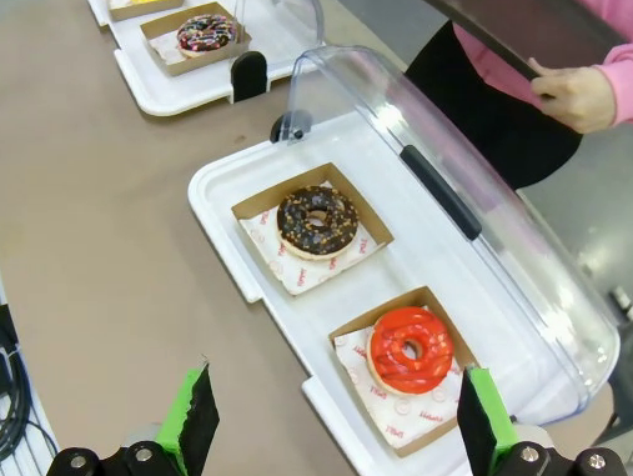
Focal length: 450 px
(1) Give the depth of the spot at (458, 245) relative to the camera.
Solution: 55.6 centimeters
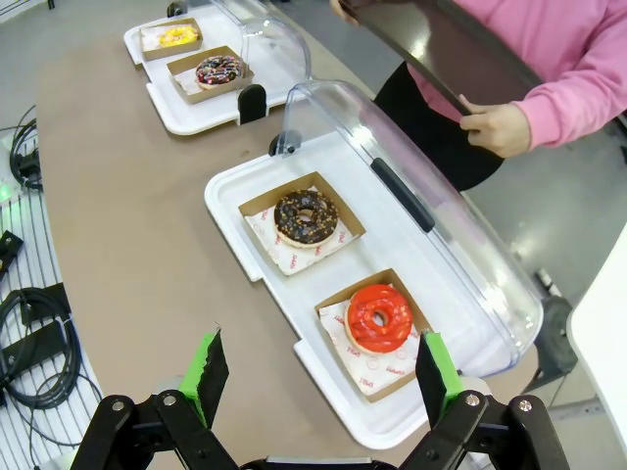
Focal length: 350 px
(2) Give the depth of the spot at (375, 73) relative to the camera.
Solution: 226.0 centimeters
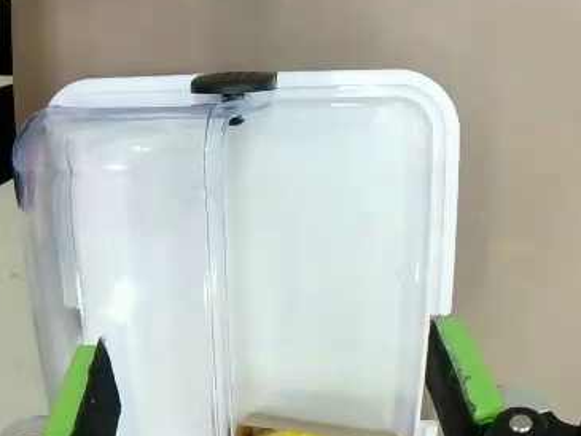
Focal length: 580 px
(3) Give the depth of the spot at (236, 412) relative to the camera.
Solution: 47.5 centimeters
